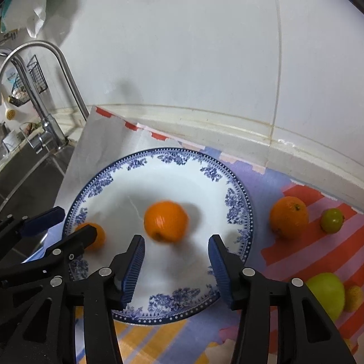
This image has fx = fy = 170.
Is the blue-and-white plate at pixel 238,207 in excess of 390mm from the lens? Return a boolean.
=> False
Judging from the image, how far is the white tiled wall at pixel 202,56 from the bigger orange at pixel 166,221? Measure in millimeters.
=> 182
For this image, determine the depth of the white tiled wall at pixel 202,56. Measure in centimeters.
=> 15.9
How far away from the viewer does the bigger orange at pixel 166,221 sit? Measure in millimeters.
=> 144
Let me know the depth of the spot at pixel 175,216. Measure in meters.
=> 0.150
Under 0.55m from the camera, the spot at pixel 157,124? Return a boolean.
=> True
